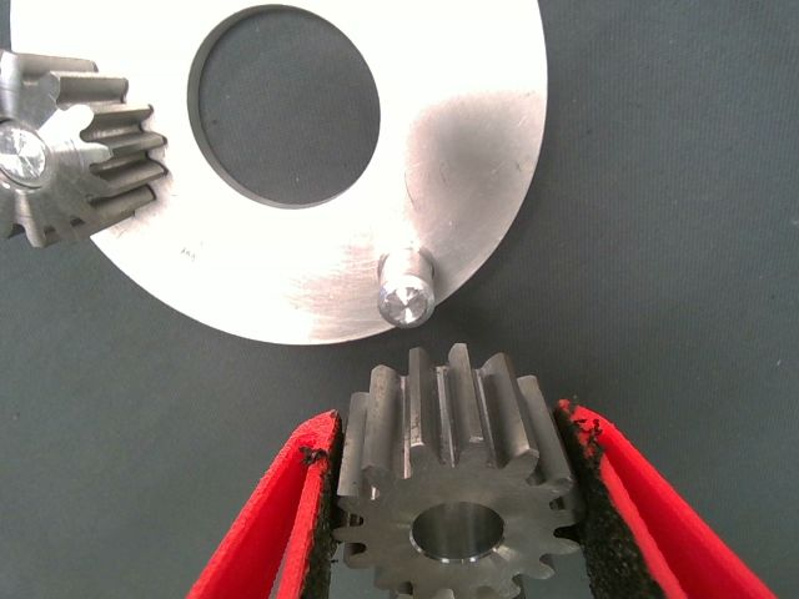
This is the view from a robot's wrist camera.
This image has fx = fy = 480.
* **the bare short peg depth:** 119mm
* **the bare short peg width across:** 14mm
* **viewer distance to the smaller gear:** 76mm
